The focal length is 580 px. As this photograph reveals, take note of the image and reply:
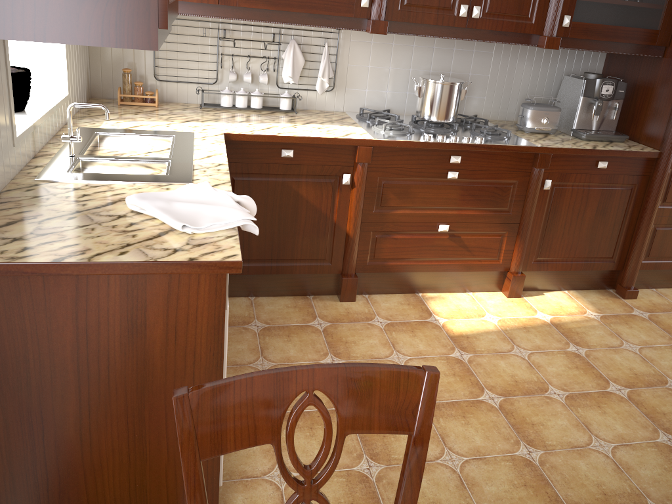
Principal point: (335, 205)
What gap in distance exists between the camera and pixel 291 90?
303 centimetres

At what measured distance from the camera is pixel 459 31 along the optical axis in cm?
265

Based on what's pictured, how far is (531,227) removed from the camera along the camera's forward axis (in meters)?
2.95

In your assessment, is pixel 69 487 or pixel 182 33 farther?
pixel 182 33

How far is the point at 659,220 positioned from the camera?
3113mm

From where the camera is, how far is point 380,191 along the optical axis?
8.90ft

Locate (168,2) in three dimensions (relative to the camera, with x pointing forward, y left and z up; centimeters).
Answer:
(114, 33, 40)

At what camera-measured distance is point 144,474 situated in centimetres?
146

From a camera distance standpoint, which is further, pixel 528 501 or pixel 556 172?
pixel 556 172

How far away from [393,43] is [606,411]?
1.98 metres

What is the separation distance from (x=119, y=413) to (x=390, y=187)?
5.38 ft

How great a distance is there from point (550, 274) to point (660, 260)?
661 millimetres

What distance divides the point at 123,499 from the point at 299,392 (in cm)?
101

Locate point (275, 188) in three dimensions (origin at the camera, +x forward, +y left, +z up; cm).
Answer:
(259, 27, 8)

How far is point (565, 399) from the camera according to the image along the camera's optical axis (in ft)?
7.43

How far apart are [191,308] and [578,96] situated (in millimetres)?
2468

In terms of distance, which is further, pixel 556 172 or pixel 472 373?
pixel 556 172

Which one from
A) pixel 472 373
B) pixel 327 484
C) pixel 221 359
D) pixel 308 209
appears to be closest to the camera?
pixel 221 359

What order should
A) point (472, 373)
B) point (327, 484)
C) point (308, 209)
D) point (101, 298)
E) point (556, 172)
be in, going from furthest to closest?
point (556, 172), point (308, 209), point (472, 373), point (327, 484), point (101, 298)

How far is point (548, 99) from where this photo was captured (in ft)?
11.0

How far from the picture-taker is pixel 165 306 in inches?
51.4

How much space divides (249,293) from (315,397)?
6.78 ft

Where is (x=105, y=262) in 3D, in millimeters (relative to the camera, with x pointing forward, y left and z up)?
(1236, 490, -121)
